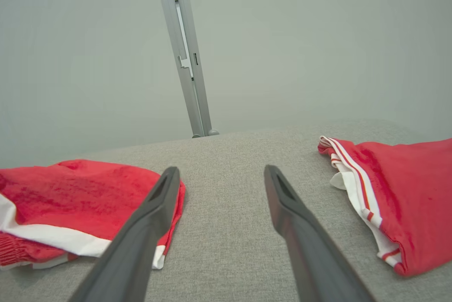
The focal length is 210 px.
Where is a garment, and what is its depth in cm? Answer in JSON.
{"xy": [41, 215], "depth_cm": 23.8}
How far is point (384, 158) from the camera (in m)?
0.252
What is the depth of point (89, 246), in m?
0.213
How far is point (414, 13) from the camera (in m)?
0.578
